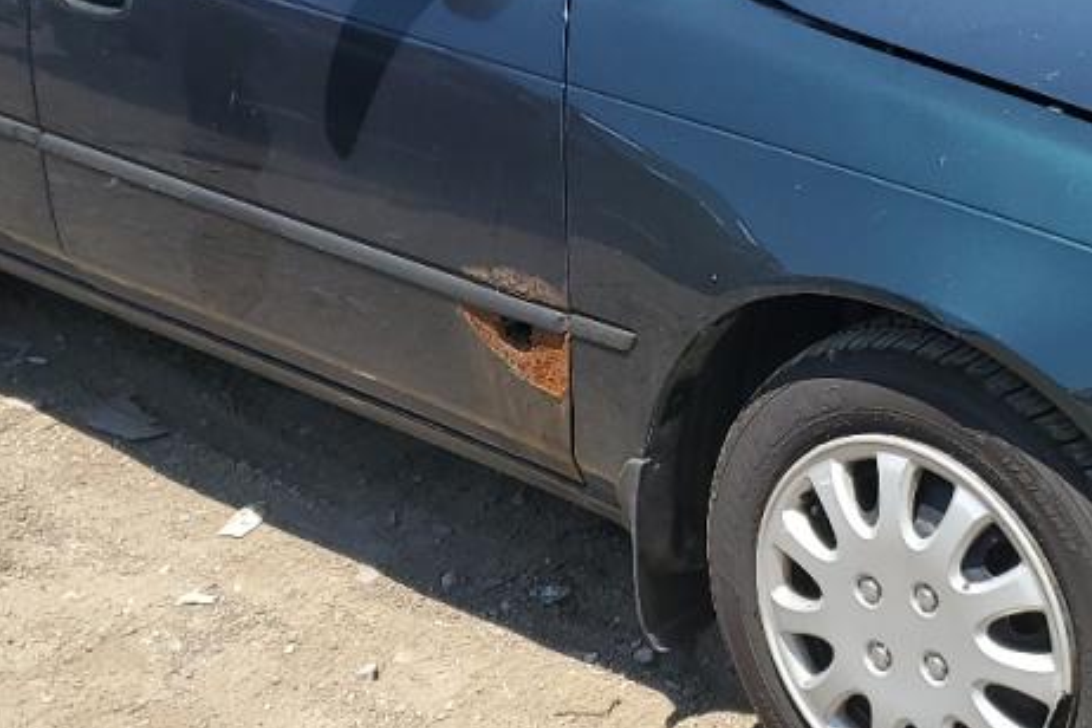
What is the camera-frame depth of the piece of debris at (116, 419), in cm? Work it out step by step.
Opposite edges: (83, 406), (162, 438)
Real span parallel to the image plane ≈ 16.7 cm
Span in pixels = sqrt((162 - 83)^2 + (438 - 406)^2) = 85 px
Focal length ≈ 2440 px
Depth = focal length * real span / span in pixels = 2440 * 16.7 / 85 = 479.4 cm
